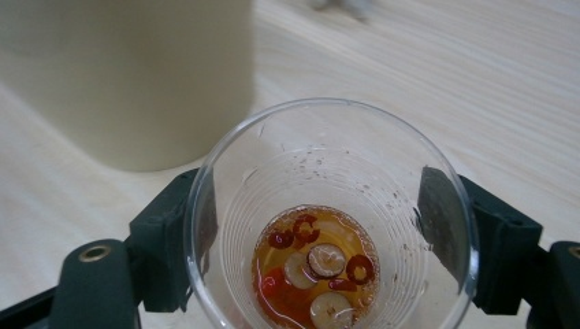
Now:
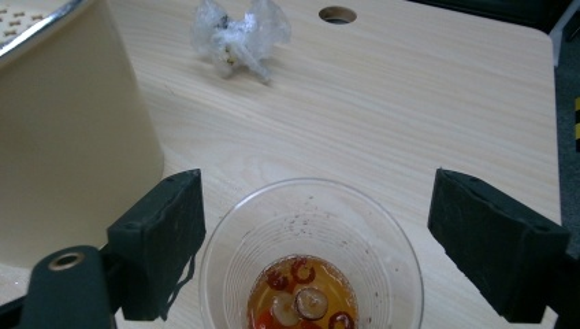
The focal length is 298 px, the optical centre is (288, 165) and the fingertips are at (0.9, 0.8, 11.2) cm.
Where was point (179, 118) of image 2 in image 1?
[268, 45]
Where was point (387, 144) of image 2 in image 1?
[499, 99]
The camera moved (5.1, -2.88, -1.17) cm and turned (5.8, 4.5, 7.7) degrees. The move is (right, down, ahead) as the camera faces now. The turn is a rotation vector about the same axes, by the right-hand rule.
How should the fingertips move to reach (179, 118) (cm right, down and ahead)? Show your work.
Same point in image 1: (268, 45)
Lens distortion: small
Corrected for the turn = (268, 45) rotated by (-5.8, -4.5, -7.7) degrees = (232, 83)
Parallax in x = 232 − 179 = 53 px
Pixels from centre = 232 − 288 = -56 px
Depth = (focal length × move right − pixels from centre × move ahead) ÷ parallax = (298 × 5.1 − (-56) × (-1.17)) ÷ 53 = (1519.8 − 65.52) ÷ 53 = 1454.28 ÷ 53 = 27.4 cm
Right of the camera = (x − centre x) × depth ÷ focal length = (179 − 288) × 27.4 ÷ 298 = -10.0 cm
Down from the camera = (y − centre y) × depth ÷ focal length = (118 − 165) × 27.4 ÷ 298 = -4.3 cm
From the fingertips = (right, down, depth) − fingertips = (-10.0, -4.3, 27.4) − (0.9, 0.8, 11.2) = (-10.9, -5.1, 16.2) cm
Would the fingertips close on that exact spot? no
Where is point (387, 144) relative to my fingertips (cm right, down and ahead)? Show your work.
Same point in image 1: (499, 99)
Lens distortion: small
Corrected for the turn = (499, 99) rotated by (-5.8, -4.5, -7.7) degrees = (454, 108)
Parallax in x = 454 − 387 = 67 px
Pixels from centre = 454 − 288 = 166 px
Depth = (focal length × move right − pixels from centre × move ahead) ÷ parallax = (298 × 5.1 − 166 × (-1.17)) ÷ 67 = (1519.8 − (-194.22)) ÷ 67 = 1714.02 ÷ 67 = 25.6 cm
Right of the camera = (x − centre x) × depth ÷ focal length = (387 − 288) × 25.6 ÷ 298 = 8.5 cm
Down from the camera = (y − centre y) × depth ÷ focal length = (144 − 165) × 25.6 ÷ 298 = -1.8 cm
From the fingertips = (right, down, depth) − fingertips = (8.5, -1.8, 25.6) − (0.9, 0.8, 11.2) = (7.6, -2.6, 14.4) cm
Would the fingertips close on that exact spot? no
